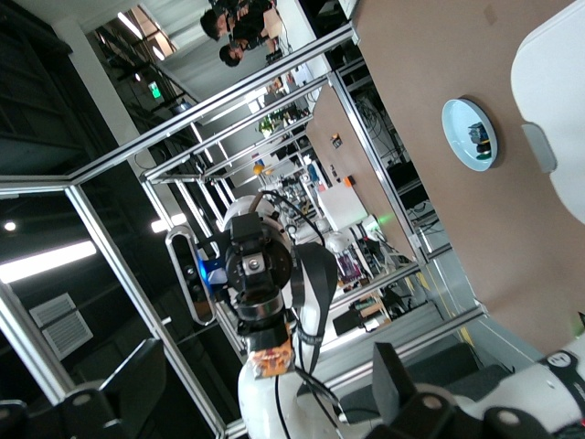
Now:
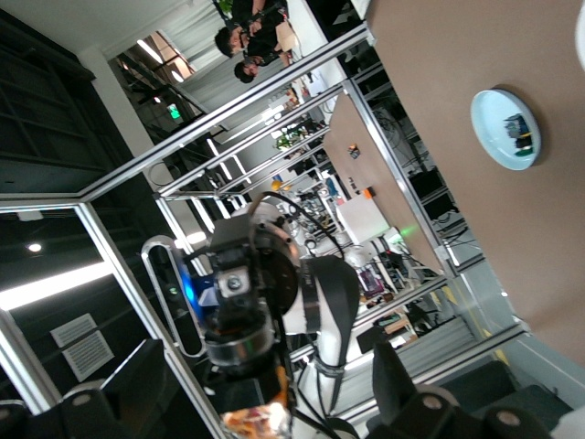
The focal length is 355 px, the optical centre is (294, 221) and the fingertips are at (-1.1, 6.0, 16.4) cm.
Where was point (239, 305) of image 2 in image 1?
[257, 281]
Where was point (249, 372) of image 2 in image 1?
[267, 325]
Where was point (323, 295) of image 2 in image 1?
[307, 276]
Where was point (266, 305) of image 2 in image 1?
[272, 281]
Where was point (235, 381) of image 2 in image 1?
[257, 331]
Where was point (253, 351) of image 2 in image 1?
[269, 311]
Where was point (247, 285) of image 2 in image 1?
[263, 266]
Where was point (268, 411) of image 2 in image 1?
[279, 351]
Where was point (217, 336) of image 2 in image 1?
[245, 300]
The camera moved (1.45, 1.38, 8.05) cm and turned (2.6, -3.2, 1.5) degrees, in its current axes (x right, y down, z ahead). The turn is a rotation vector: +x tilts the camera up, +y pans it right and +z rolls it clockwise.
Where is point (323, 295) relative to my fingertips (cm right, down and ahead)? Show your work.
Same point in image 1: (307, 276)
Lens distortion: small
Corrected for the turn = (307, 276) rotated by (-2.6, 3.2, -1.5) degrees = (329, 292)
Parallax in x = 329 − 323 = 6 px, too small to triangulate
Depth by eye ≈ 42.8 cm
Right of the camera = (x − centre x) × depth / focal length = (323 − 294) × 42.8 / 355 = 3.5 cm
Down from the camera = (y − centre y) × depth / focal length = (295 − 221) × 42.8 / 355 = 8.9 cm
From the fingertips = (right, down, depth) − fingertips = (3.5, 8.9, 42.8) − (-1.1, 6.0, 16.4) = (4.6, 2.9, 26.4) cm
Is that point where the fingertips would close? no
